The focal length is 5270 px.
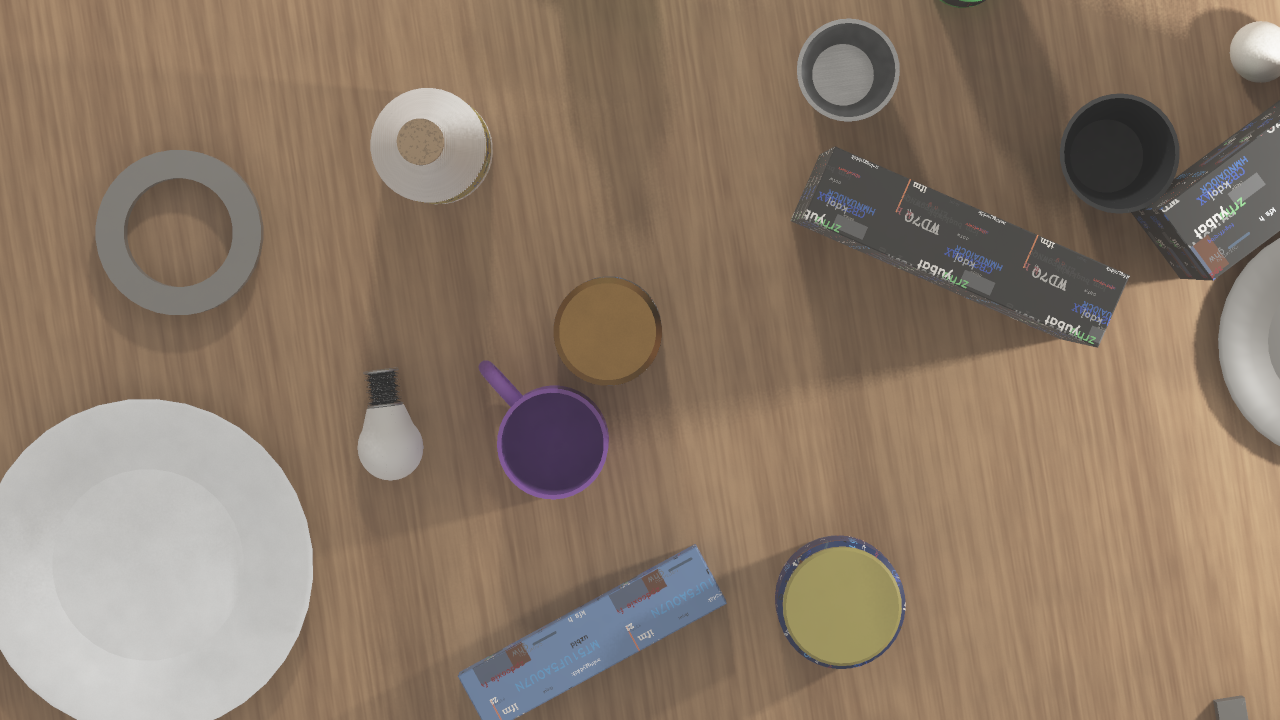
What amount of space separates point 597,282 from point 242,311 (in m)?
0.273

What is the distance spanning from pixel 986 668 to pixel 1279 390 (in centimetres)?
28.3

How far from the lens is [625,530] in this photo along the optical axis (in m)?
3.700

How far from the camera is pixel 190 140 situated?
369.4 centimetres

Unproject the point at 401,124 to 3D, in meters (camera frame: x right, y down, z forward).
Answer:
(-0.157, -0.155, 3.466)

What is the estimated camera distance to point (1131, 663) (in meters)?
3.701

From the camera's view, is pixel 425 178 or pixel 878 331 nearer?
pixel 425 178

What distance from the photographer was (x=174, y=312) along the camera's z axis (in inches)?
144.60

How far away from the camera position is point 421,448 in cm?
366.9

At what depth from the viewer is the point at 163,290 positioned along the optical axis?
3672mm

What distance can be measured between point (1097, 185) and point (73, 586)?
30.32 inches

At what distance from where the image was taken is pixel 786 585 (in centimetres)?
361.5

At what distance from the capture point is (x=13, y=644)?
3.682 metres

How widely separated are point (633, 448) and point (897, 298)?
0.698 feet

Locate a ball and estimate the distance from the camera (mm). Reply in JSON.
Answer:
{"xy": [1257, 51], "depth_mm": 3649}

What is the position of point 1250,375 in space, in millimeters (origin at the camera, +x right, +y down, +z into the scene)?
(426, 11, 3685)

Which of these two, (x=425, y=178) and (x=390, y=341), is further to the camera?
(x=390, y=341)
